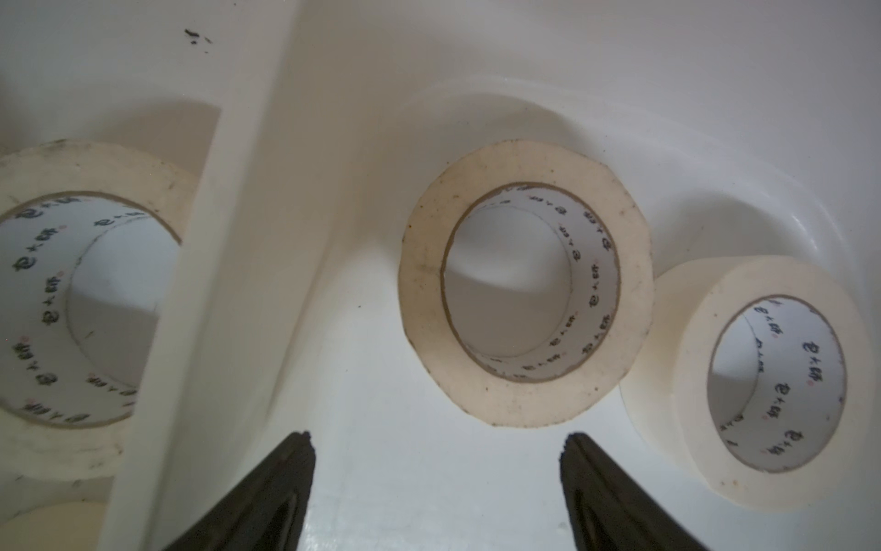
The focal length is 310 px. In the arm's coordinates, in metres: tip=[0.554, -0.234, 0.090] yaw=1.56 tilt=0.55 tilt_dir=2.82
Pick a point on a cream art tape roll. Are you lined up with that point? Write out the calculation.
Cream art tape roll: pixel (766, 439)
Going straight down, the gripper lands at: (415, 386)
Error right in the picture ≈ 0.187 m
Error up in the picture ≈ -0.029 m
Picture right, in the arm's axes = (cos(yaw), sin(yaw)) = (cos(1.56), sin(1.56)) = (0.011, 1.000)
Picture up, in the arm's axes = (-sin(yaw), cos(yaw)) = (-1.000, 0.011)
Move = error right × picture right + error up × picture up = 0.187 × (0.011, 1.000) + (-0.029) × (-1.000, 0.011) = (0.031, 0.187) m
Goal = tip + move = (0.554, -0.234) + (0.031, 0.187) = (0.585, -0.047) m
Length of the move = √(0.031² + 0.187²) = 0.190 m
Lined up (within 0.02 m)? 0.190 ≥ 0.02, so no
